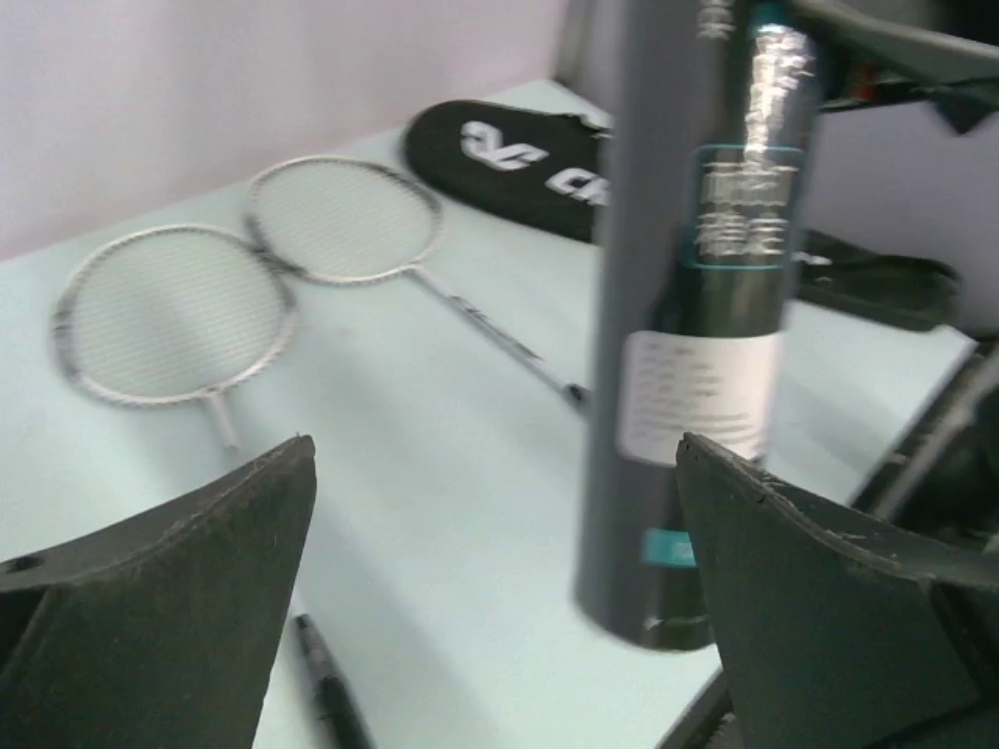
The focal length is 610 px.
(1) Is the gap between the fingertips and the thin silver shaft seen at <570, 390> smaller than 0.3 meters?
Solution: no
